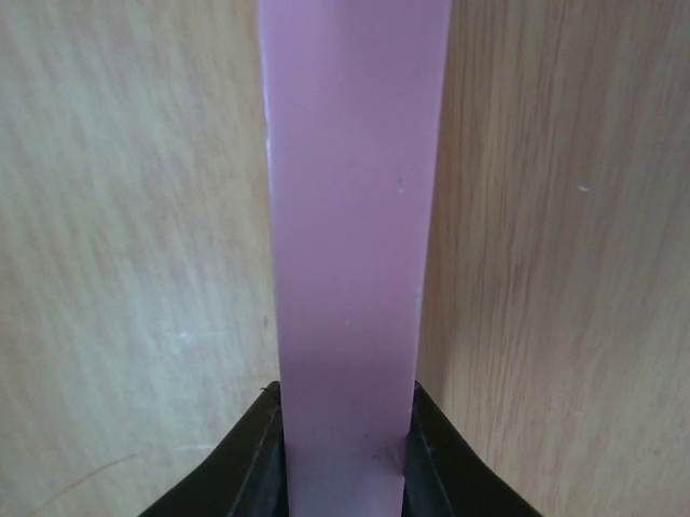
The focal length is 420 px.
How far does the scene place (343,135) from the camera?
0.167ft

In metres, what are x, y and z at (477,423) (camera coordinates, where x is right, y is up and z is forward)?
(0.038, -0.047, 0.117)

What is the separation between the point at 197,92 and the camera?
0.266 feet

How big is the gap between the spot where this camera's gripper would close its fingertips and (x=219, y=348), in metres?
0.034

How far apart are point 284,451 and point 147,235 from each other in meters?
0.054

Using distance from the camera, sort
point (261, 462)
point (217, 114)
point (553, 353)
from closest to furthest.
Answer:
point (261, 462)
point (217, 114)
point (553, 353)

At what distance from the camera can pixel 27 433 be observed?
11.4 cm

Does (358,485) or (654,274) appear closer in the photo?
(358,485)

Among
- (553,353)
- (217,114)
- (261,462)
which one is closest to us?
(261,462)

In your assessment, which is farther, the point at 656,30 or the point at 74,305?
the point at 74,305

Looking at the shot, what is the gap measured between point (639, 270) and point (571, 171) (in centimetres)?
3.2

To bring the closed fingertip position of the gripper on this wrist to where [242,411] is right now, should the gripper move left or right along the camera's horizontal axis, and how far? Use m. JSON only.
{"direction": "left", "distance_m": 0.027}

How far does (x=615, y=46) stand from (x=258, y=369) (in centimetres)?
10.5

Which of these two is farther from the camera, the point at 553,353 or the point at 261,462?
the point at 553,353

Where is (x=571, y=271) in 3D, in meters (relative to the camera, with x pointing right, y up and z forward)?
(0.054, -0.004, 0.099)

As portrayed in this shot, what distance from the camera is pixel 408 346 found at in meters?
0.061

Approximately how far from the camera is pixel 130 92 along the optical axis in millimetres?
81

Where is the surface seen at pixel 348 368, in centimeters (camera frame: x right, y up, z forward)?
(0.1, -1.7, 6.3)

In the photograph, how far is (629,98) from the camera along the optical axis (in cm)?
8.4

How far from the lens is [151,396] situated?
0.362 feet

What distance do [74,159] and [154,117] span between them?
0.019 meters

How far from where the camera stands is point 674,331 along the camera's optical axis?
0.106m

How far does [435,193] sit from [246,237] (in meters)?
0.042

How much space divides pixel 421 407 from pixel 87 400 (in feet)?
0.291

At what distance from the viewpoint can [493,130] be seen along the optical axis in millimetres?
85

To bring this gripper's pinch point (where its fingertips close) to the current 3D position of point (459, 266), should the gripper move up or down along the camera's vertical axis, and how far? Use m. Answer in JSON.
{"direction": "up", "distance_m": 0.031}

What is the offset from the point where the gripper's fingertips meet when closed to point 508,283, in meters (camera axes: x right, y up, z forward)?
(0.039, 0.027, 0.004)
